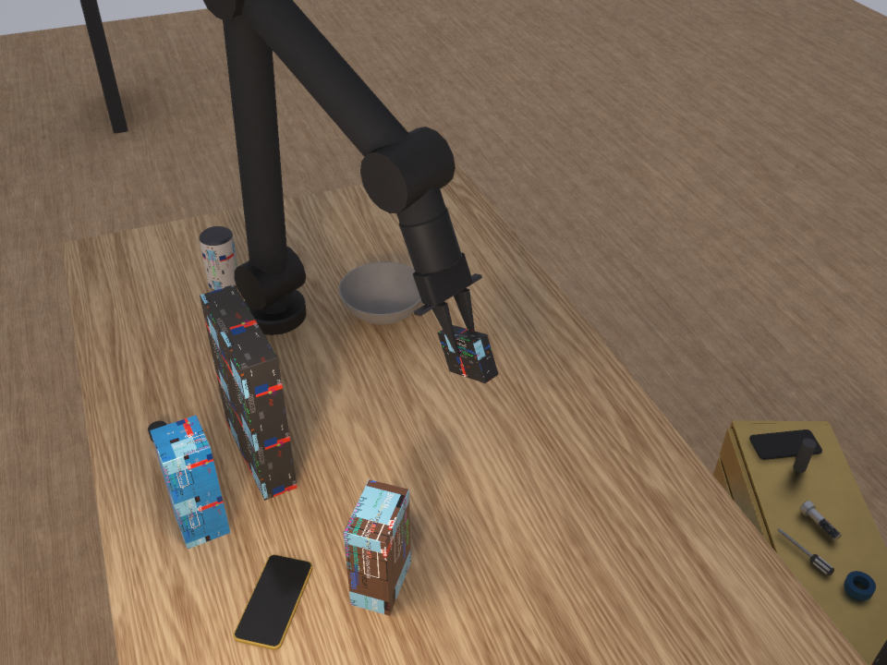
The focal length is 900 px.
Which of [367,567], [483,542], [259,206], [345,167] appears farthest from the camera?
[345,167]

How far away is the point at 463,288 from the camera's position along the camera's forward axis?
135.5 centimetres

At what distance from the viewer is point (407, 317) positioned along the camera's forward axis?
68.61 inches

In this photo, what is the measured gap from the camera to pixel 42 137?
4262 millimetres

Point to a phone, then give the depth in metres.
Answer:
[273, 602], 1.278 metres

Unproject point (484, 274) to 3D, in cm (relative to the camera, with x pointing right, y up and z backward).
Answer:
(8.7, 12.2, -189.2)

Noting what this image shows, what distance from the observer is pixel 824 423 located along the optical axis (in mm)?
2140

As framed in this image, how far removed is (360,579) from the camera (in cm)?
123.5

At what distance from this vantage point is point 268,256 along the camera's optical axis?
163.9 centimetres

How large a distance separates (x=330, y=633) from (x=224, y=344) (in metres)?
0.435

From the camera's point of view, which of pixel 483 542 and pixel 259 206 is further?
pixel 259 206

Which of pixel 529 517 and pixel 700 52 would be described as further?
pixel 700 52

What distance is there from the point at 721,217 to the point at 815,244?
15.33 inches

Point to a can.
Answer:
[219, 256]

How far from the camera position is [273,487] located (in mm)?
1418

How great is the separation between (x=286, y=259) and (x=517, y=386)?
493 mm

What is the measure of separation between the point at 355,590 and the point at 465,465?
1.035 feet

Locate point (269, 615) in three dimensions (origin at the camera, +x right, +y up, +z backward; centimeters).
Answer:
(-24.5, -39.9, -126.2)

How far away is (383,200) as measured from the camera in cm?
126.9
